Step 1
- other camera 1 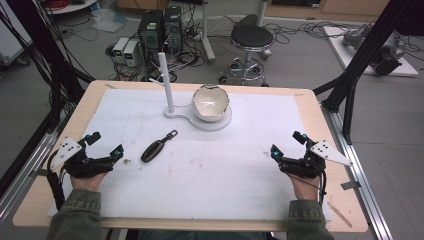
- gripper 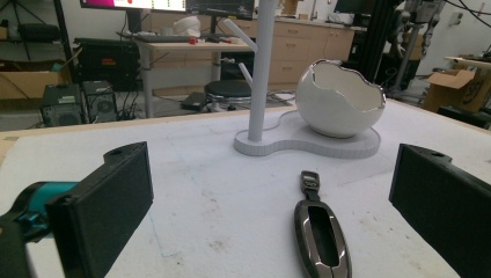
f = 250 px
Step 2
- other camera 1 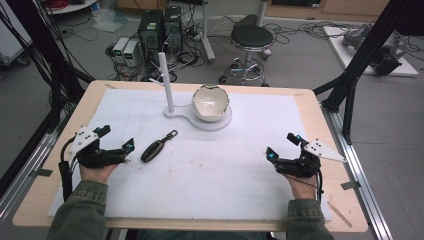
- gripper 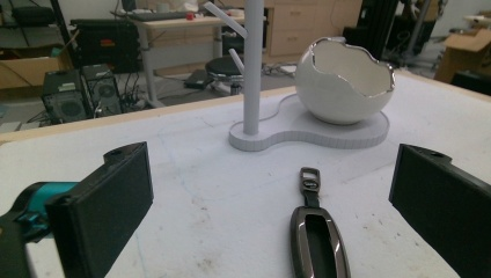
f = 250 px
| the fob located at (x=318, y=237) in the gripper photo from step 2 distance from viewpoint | 20cm |
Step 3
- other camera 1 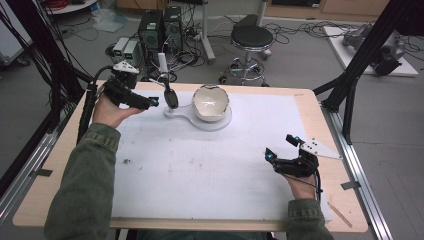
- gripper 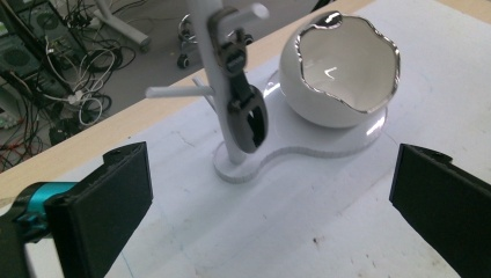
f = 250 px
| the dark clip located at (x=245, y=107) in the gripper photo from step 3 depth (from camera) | 21cm |
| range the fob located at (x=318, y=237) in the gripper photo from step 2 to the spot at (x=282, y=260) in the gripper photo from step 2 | 3cm |
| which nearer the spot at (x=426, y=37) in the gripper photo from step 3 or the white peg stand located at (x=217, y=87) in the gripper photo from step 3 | The white peg stand located at (x=217, y=87) in the gripper photo from step 3 |
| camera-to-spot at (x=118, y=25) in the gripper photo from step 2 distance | 229cm |
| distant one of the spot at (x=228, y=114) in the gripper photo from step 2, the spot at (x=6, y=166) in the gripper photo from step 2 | The spot at (x=228, y=114) in the gripper photo from step 2 |
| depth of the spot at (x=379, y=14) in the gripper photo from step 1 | 212cm |
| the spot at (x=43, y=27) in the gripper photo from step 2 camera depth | 221cm |
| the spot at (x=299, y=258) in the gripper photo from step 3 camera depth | 25cm |
